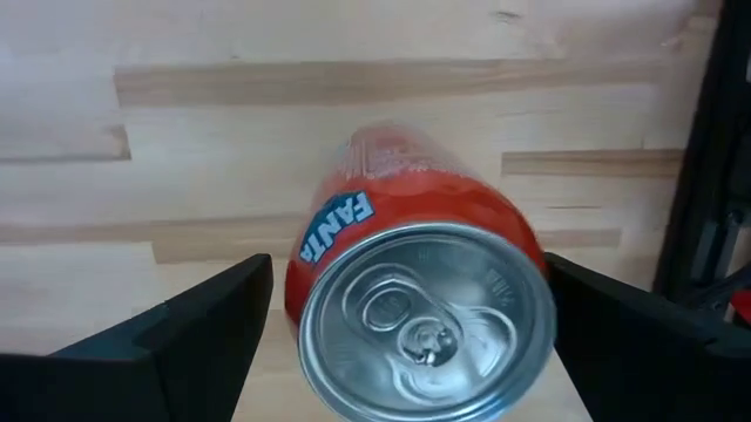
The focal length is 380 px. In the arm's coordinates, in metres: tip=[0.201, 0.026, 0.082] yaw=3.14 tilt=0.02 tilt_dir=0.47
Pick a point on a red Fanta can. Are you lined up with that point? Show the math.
Red Fanta can: at (418, 311)
Where the gripper would land: (409, 273)
Error right in the image ≈ 0.000 m
Error up in the image ≈ 0.006 m (as if seen from straight overhead; perspective puts the point's pixel below the landing spot)
Image right, in the arm's axes = (cos(yaw), sin(yaw)) = (cos(3.14), sin(3.14)) = (-1.000, 0.002)
Image up, in the arm's axes = (-sin(yaw), cos(yaw)) = (-0.002, -1.000)
Move = error right · image right + error up · image up = 0.000 · (-1.000, 0.002) + 0.006 · (-0.002, -1.000) = (0.000, -0.006) m
Target = tip + move = (0.201, 0.026) + (0.000, -0.006) = (0.201, 0.020) m
Length of the move = √(0.000² + (-0.006)²) = 0.006 m
Lined up (within 0.02 m)? 0.006 < 0.02, so yes
